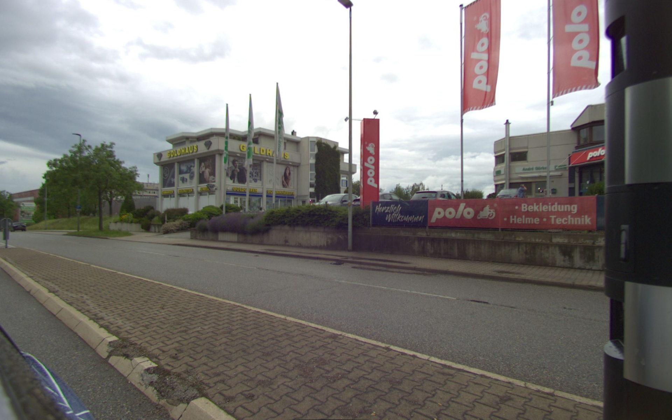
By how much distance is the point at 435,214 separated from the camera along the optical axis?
12738mm

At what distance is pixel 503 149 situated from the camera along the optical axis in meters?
33.6

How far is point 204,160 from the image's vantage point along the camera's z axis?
4389 centimetres

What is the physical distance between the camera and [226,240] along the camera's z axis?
2102 cm

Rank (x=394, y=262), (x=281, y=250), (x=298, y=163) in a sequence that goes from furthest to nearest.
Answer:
(x=298, y=163), (x=281, y=250), (x=394, y=262)

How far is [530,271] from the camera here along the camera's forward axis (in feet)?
31.3

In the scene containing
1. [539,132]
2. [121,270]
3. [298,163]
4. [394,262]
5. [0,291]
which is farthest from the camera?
[298,163]

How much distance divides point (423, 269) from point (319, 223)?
6.73 metres

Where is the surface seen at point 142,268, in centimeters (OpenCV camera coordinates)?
(-537, 167, 996)

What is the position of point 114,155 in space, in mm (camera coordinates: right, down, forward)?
(-20569, -4897, 33296)

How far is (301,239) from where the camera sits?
665 inches

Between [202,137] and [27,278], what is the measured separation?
42.6 m

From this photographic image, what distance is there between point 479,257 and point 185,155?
1661 inches

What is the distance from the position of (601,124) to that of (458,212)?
23.6m

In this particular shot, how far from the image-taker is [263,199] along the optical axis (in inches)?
1813

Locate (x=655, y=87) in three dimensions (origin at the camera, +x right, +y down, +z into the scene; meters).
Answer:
(1.36, -0.49, 1.46)

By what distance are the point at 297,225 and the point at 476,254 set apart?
28.2 ft

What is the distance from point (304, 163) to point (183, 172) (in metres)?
16.6

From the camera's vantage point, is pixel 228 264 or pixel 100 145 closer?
pixel 228 264

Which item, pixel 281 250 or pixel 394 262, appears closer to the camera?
pixel 394 262

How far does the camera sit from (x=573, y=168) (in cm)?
2668

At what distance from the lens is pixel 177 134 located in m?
48.1

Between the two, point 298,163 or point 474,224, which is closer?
point 474,224
